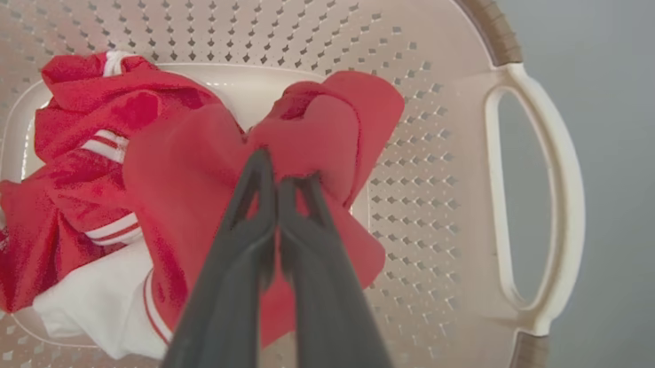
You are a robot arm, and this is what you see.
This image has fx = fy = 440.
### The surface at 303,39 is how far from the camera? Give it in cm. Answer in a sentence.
Seen from the camera, the surface at 303,39 lies at a depth of 28 cm.

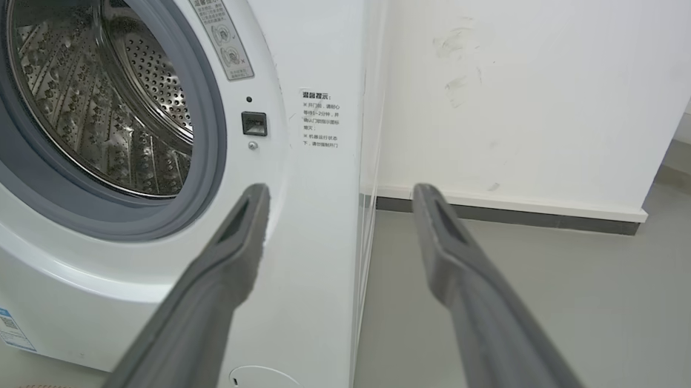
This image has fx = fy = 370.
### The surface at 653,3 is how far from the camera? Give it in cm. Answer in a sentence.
Seen from the camera, the surface at 653,3 lies at a depth of 69 cm.

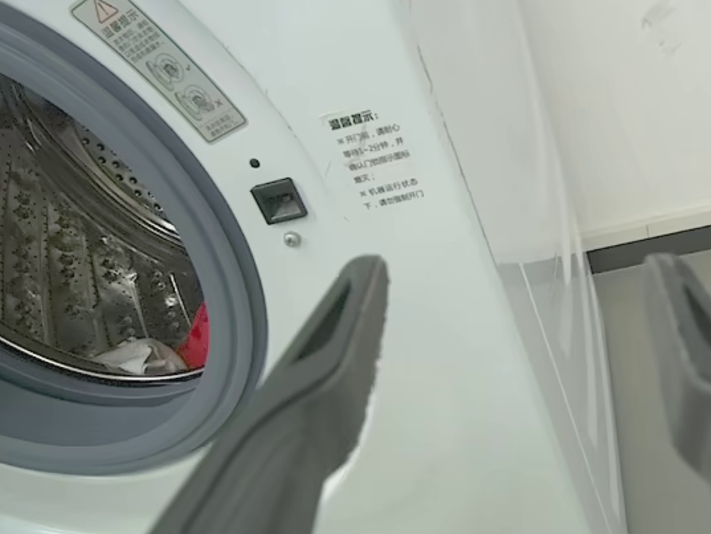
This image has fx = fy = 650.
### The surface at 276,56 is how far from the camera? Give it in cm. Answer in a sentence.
Seen from the camera, the surface at 276,56 lies at a depth of 29 cm.

